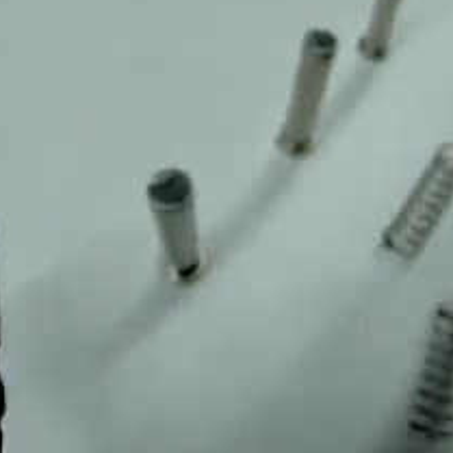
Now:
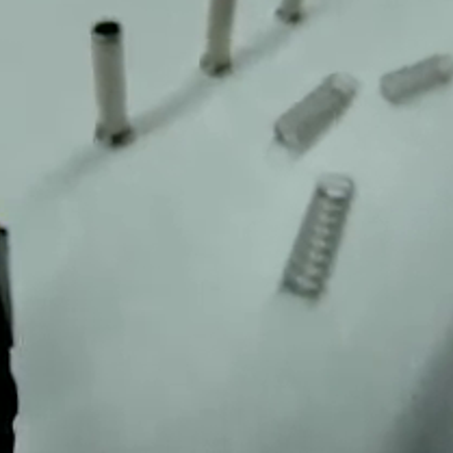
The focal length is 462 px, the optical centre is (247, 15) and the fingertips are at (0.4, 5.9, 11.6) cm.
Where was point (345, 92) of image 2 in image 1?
out of view
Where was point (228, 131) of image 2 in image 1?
[320, 230]
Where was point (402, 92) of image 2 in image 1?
out of view
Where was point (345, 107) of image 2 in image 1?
out of view
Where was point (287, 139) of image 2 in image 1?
[396, 244]
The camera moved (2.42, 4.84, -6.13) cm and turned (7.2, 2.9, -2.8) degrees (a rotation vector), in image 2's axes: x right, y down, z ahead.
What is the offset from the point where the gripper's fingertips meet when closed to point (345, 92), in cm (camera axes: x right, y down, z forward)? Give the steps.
In image 1: out of view, so can't triangulate
Estimated depth ≈ 22.8 cm
Right of the camera ≈ 5.0 cm
Down from the camera ≈ 3.9 cm
Offset = (right, down, depth) - fingertips = (5.0, 3.9, 22.8) - (0.4, 5.9, 11.6) = (4.6, -2.0, 11.2) cm
Would the fingertips close on that exact spot? no
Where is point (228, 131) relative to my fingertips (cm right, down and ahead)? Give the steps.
In image 1: (320, 230)
Lens distortion: too large to triangulate
Estimated depth ≈ 20.7 cm
Right of the camera = (x - centre x) * depth / focal length = (228 - 247) * 20.7 / 462 = -0.9 cm
Down from the camera = (y - centre y) * depth / focal length = (131 - 15) * 20.7 / 462 = 5.2 cm
Offset = (right, down, depth) - fingertips = (-0.9, 5.2, 20.7) - (0.4, 5.9, 11.6) = (-1.3, -0.7, 9.1) cm
Would the fingertips close on that exact spot? no
